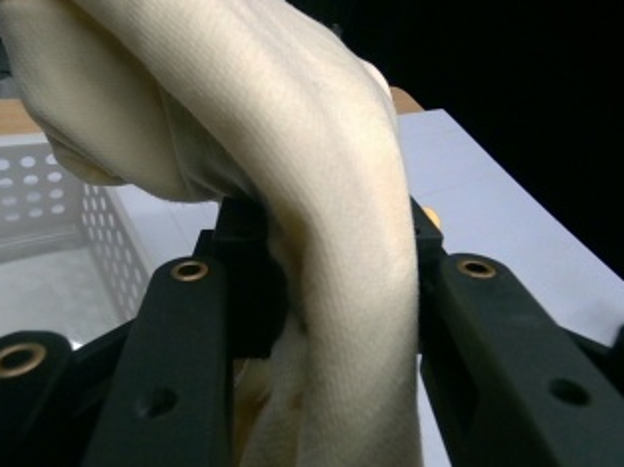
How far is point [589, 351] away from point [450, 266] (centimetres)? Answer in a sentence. A string stretched from point [589, 351] to point [450, 266] would measure 2.5 centimetres.
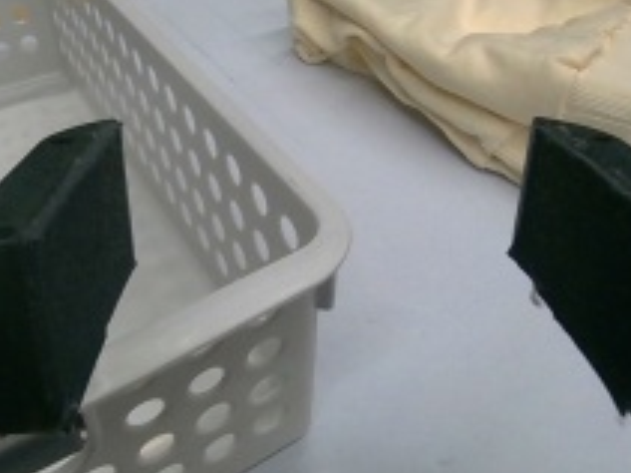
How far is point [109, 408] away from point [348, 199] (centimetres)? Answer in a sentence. A string stretched from point [109, 408] to point [348, 199] would measure 15.7 centimetres.
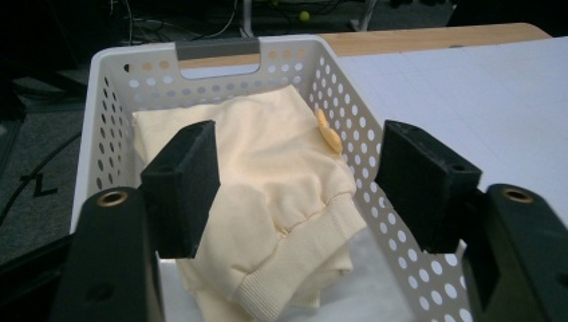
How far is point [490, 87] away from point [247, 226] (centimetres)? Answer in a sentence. A string stretched from point [490, 87] to point [247, 226] would measure 43.1 centimetres.
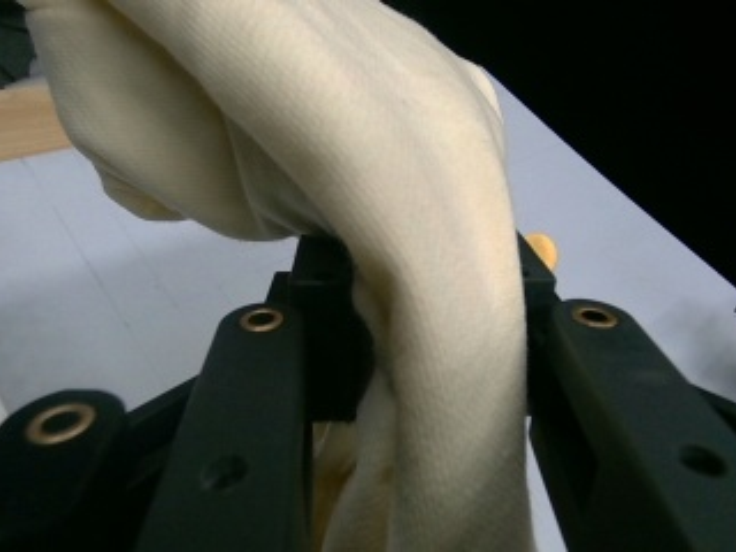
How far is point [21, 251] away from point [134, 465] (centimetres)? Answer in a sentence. A string stretched from point [21, 251] to point [134, 465] would measure 29.4 centimetres.
